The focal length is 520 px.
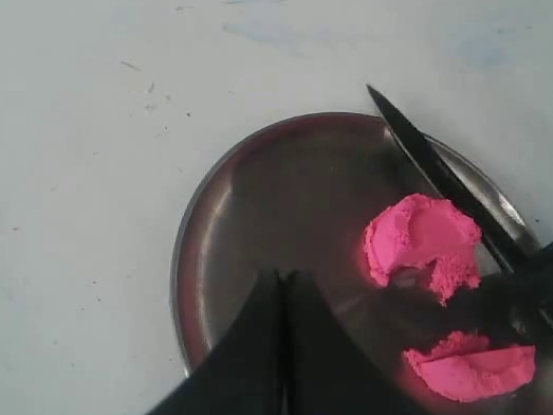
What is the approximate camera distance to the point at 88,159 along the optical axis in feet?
1.152

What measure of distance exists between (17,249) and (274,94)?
8.63 inches

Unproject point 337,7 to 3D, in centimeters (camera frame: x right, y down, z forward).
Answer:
(6.0, -19.5, 49.7)

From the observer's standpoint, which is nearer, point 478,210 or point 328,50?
point 478,210

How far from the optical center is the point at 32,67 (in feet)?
1.243

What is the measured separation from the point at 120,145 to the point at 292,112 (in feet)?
0.446

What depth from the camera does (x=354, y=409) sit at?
69 mm

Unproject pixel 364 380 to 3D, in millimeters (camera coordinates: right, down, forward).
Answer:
(12, 24, 76)

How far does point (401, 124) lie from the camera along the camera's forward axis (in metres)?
0.402

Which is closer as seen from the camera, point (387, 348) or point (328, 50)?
point (387, 348)

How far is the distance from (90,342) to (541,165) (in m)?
0.368

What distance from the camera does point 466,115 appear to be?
443 millimetres

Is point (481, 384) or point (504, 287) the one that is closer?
point (481, 384)

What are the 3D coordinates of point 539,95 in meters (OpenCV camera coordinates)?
(0.242, -0.103, 0.476)

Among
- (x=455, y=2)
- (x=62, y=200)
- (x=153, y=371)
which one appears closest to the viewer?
(x=153, y=371)

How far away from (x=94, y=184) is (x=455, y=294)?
0.251 meters

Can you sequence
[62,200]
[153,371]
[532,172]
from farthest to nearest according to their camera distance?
[532,172] > [62,200] > [153,371]

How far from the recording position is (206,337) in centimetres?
30.7

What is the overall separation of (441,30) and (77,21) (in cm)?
33.0

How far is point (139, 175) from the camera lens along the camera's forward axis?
0.353 meters

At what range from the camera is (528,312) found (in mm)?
342

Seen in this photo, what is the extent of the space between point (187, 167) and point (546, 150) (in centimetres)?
30.3

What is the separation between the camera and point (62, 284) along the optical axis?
306mm
